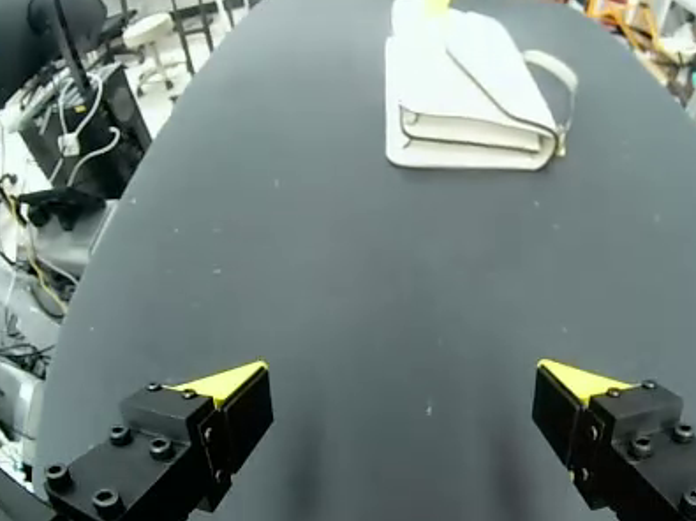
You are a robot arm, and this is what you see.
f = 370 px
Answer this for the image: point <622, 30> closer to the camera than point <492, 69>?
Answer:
Nope
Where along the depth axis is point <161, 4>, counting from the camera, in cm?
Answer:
257 cm
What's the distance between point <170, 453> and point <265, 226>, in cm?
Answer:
21 cm
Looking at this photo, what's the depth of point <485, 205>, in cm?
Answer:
26 cm
